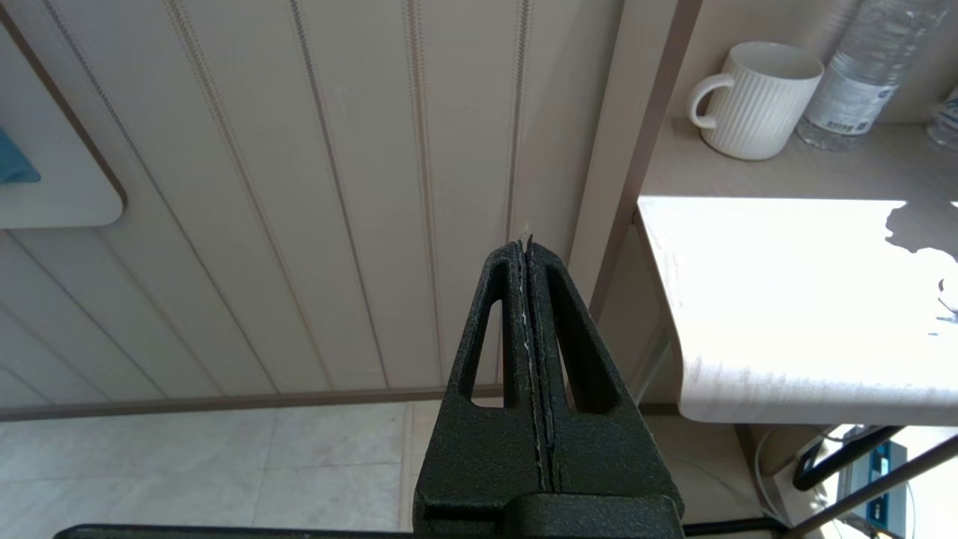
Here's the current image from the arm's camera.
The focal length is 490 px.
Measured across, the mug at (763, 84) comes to 10 cm.
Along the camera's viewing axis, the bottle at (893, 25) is 46 cm out.
